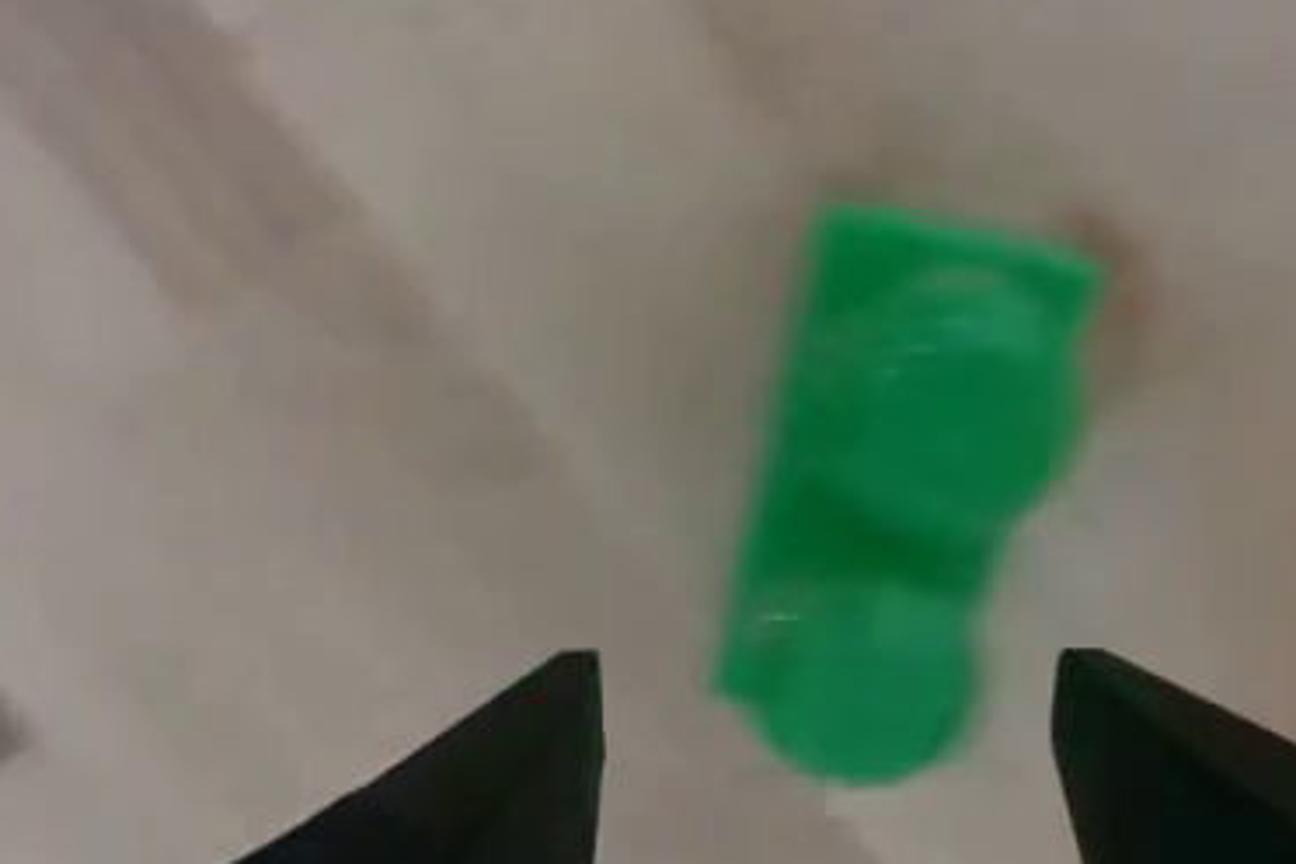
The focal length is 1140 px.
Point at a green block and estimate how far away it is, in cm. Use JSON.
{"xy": [907, 479], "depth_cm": 11.7}
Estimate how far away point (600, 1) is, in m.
0.135
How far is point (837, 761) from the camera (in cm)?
12.9
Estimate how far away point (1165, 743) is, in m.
0.084
